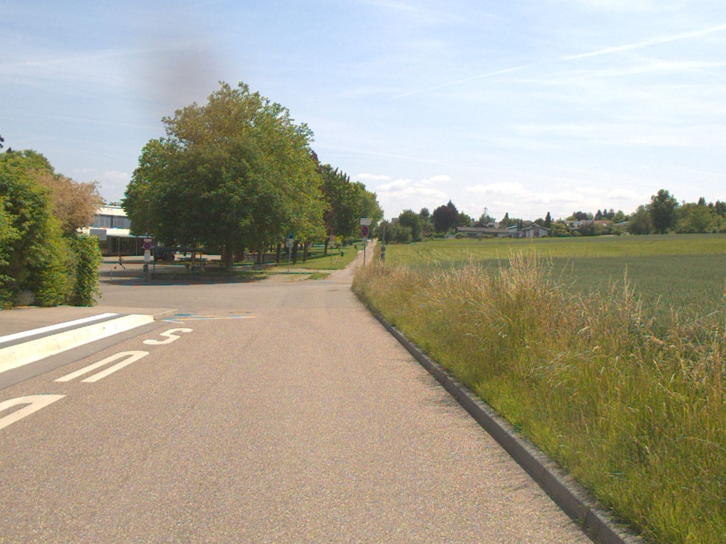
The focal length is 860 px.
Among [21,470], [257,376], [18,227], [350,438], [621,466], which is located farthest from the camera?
[18,227]

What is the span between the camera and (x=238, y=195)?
64861mm

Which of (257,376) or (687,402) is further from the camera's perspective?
(257,376)

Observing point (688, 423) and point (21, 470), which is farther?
point (21, 470)

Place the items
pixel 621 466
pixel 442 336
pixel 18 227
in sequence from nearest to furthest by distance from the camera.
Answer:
1. pixel 621 466
2. pixel 442 336
3. pixel 18 227

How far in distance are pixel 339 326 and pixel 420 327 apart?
537 cm

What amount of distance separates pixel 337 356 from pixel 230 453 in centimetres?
731

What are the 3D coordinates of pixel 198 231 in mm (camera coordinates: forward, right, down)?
(66745, -12803, -3022)

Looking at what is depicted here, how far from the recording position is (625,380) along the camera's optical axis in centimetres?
623

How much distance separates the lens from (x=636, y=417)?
18.9ft

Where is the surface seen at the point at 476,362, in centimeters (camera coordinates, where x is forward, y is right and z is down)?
(976, 128, 97)

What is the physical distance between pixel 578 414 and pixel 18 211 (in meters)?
18.0

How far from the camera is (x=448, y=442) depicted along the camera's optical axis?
7480 millimetres

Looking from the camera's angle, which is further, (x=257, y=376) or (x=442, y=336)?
(x=442, y=336)

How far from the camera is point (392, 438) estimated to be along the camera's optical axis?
300 inches

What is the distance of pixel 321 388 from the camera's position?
34.8 ft

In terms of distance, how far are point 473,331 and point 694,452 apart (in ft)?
19.7

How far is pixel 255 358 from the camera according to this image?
13.8 m

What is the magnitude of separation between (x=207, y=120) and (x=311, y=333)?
63.3 meters

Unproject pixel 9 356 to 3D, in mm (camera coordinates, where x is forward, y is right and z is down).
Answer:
(11962, -4962, 1133)

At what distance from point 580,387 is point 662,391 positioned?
169 centimetres

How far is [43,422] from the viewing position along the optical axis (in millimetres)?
7943

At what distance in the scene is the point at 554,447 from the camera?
259 inches
